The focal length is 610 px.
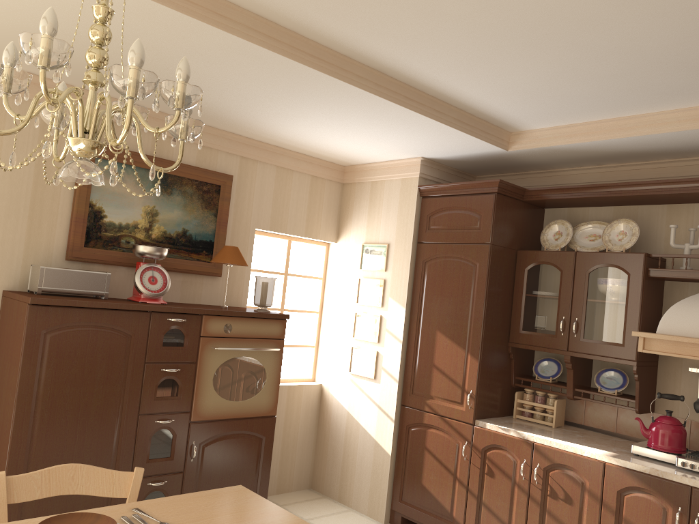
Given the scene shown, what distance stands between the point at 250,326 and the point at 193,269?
572mm

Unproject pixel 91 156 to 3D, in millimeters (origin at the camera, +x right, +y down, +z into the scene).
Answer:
(-586, -240, 1377)

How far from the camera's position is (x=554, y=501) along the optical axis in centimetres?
326

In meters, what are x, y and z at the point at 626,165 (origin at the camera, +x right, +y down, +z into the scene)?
(1.72, -0.60, 3.74)

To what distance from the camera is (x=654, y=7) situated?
207 centimetres

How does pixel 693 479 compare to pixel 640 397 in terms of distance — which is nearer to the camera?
pixel 693 479

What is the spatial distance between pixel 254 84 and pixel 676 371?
2804mm

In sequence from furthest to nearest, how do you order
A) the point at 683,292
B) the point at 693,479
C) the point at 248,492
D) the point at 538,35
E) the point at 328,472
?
the point at 328,472 > the point at 683,292 > the point at 693,479 > the point at 538,35 > the point at 248,492

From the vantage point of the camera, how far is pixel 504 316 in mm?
3865

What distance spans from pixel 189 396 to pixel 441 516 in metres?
1.74

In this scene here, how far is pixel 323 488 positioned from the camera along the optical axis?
454 cm

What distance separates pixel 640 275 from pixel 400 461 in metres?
1.93

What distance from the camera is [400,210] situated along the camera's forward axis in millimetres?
4281

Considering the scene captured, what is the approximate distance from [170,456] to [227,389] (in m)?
0.47

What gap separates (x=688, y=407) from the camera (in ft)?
10.2

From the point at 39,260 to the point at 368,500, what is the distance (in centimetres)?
262

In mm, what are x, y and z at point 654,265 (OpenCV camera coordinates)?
(1734, 17, 3435)

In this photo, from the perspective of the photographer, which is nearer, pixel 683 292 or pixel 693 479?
pixel 693 479

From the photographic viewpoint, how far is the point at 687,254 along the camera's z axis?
10.6ft

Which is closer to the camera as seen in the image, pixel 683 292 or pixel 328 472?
pixel 683 292

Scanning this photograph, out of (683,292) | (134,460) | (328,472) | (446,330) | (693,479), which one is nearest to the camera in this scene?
(693,479)

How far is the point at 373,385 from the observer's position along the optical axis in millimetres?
4283

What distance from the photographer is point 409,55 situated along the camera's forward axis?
106 inches
